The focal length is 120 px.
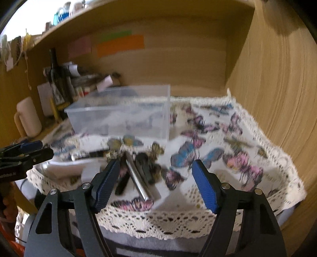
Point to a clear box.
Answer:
[122,116]

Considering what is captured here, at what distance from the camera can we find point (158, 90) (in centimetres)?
35.5

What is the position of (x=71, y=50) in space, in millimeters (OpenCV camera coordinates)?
(-402, -389, 382)

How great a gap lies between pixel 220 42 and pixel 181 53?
0.548 feet

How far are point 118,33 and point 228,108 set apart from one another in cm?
49.3

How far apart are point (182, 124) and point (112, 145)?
0.557 ft

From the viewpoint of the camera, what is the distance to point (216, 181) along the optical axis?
0.249 ft

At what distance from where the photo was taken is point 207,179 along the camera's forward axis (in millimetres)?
80

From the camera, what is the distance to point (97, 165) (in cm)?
16.8

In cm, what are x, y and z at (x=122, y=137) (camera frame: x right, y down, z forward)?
(-7.1, 1.3, 26.1)

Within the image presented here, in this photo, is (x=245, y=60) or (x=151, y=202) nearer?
(x=151, y=202)

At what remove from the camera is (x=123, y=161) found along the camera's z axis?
19.3cm

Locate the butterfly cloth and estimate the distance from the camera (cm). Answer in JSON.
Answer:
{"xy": [228, 142], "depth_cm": 20.4}

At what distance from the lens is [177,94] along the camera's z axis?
474 mm

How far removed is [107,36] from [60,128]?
399 millimetres

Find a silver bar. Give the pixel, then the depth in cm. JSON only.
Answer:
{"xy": [138, 178], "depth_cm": 16.6}

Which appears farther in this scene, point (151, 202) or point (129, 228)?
point (151, 202)

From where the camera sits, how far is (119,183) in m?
0.168

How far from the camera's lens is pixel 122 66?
432 mm

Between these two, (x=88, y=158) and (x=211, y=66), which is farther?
(x=211, y=66)
